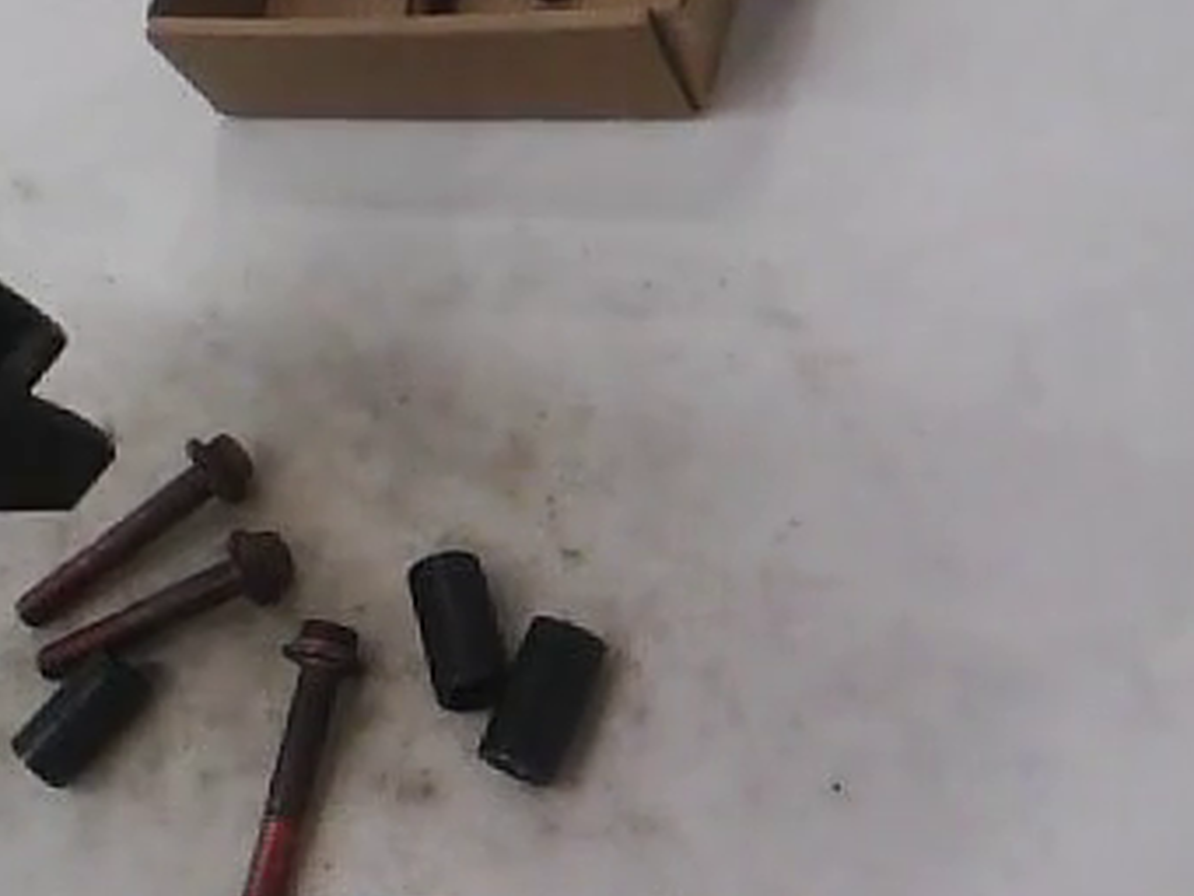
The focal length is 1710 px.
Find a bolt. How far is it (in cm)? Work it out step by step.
Pixel: (218, 474)
Edge pixels: (47, 624), (242, 449)
Apparent size = √((242 - 47)² + (624 - 449)²) = 262 px
True size ≈ 7.2 cm
Distance = focal length · true size / apparent size = 1710 · 7.2 / 262 = 47.0 cm
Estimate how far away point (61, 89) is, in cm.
54.5
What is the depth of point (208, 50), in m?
0.475
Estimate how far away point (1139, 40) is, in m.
0.389
